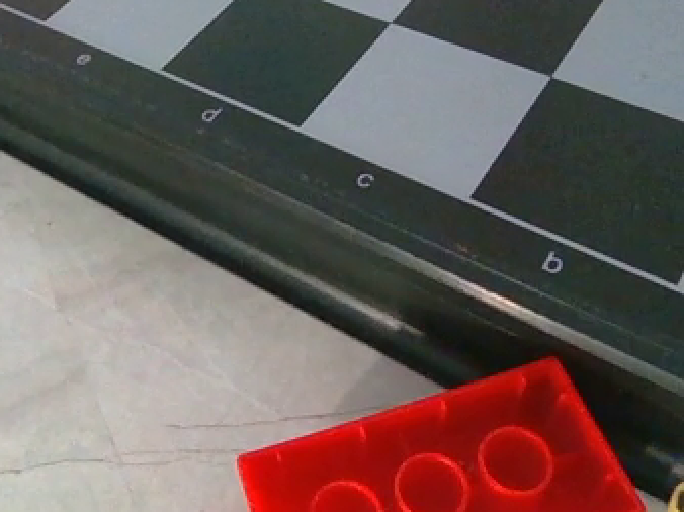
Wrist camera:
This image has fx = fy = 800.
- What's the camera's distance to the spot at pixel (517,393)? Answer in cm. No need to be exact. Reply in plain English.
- About 15 cm.
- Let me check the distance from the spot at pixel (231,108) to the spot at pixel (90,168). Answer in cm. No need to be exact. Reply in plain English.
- That's roughly 5 cm.
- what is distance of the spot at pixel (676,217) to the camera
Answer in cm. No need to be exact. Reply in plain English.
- Close to 16 cm.
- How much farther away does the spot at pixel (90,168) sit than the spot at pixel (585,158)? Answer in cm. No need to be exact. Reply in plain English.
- Roughly 4 cm.
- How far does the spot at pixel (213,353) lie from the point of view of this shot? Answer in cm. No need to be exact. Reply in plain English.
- I'd say 19 cm.
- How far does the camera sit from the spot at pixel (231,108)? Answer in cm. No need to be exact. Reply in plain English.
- That's 18 cm.
